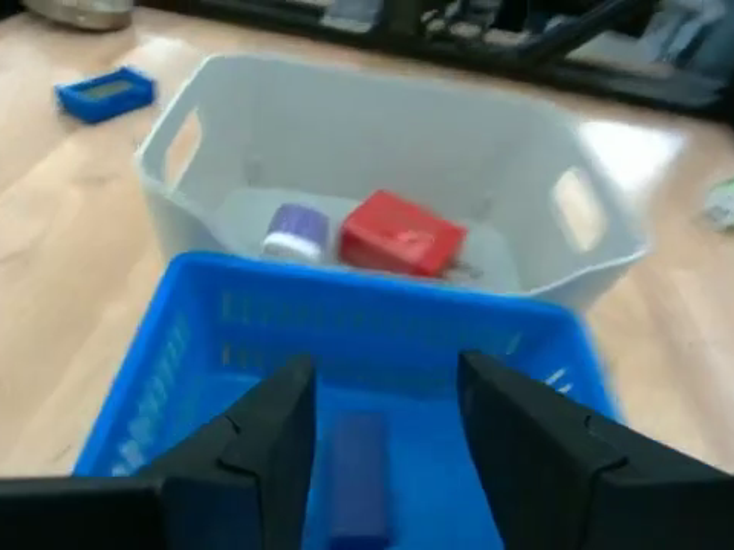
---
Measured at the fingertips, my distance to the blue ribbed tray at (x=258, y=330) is 94 millimeters.
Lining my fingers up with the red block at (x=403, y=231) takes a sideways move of 22 millimeters right.
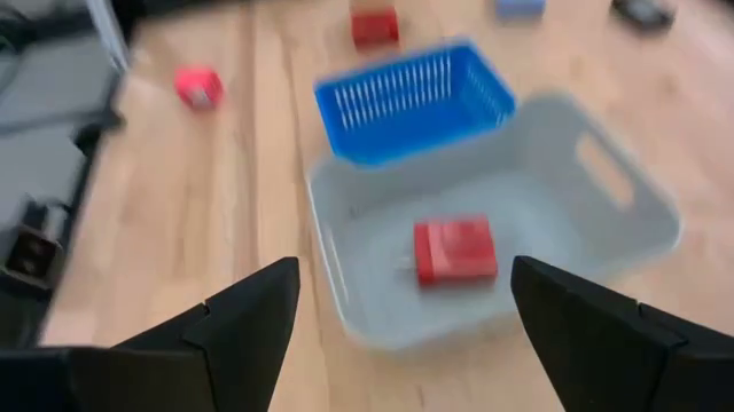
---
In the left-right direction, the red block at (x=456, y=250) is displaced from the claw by 50 millimeters right.
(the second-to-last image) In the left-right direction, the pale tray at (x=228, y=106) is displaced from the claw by 70 millimeters left.
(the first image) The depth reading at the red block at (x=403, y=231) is 255 millimeters.
